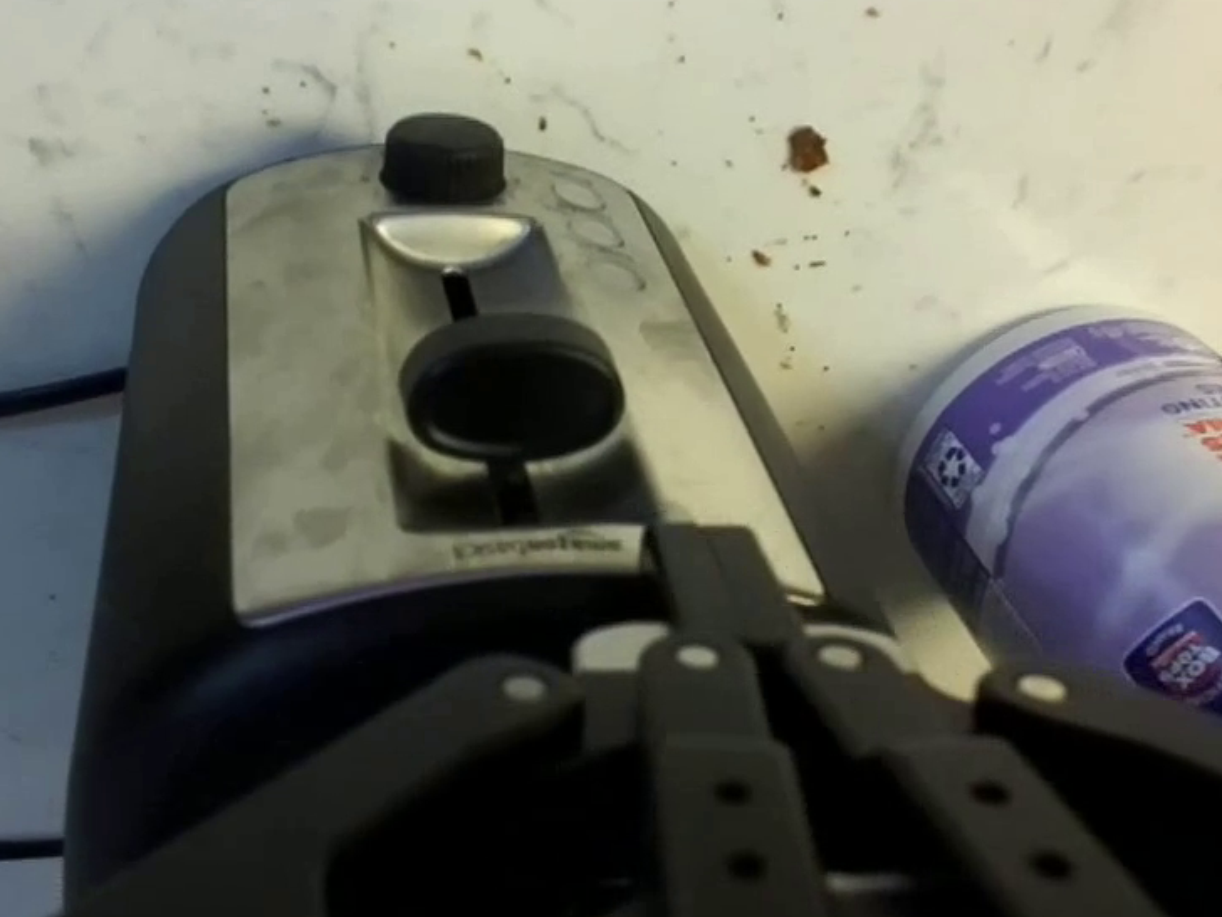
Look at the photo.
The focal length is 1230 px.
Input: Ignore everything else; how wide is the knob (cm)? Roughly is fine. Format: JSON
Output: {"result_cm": 3}
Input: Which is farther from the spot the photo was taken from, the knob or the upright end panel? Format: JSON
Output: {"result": "knob"}
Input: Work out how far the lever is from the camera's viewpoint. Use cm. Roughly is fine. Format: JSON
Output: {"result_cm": 21}
